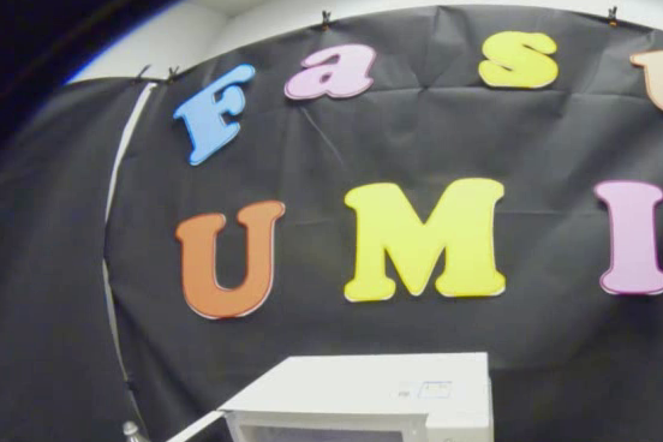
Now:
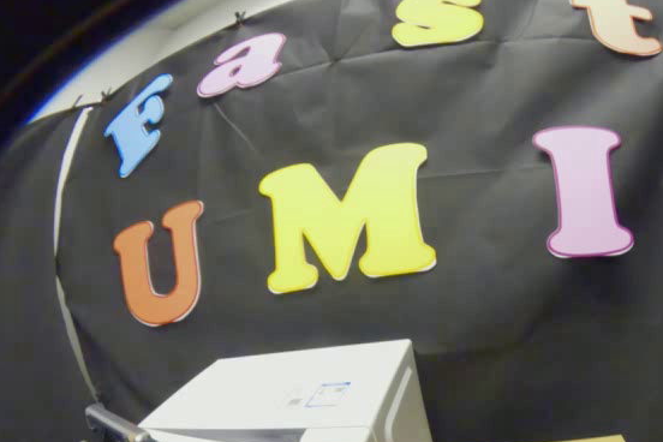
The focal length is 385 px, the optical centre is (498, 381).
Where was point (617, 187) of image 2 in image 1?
[659, 237]
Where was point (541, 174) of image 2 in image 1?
[598, 220]
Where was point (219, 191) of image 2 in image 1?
[300, 195]
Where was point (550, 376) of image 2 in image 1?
[591, 395]
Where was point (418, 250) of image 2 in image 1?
[491, 276]
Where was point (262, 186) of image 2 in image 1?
[347, 198]
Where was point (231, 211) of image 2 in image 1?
[312, 217]
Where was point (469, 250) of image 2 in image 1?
[533, 281]
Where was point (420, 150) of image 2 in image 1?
[499, 187]
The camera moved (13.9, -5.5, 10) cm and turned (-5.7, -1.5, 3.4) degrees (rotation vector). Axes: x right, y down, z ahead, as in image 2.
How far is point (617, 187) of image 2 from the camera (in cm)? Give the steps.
Match in image 1: (659, 237)
Lens distortion: too large to triangulate
Estimated depth ≈ 62.6 cm
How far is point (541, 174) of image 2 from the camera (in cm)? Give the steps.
Match in image 1: (598, 220)
Lens distortion: too large to triangulate
Estimated depth ≈ 62.2 cm
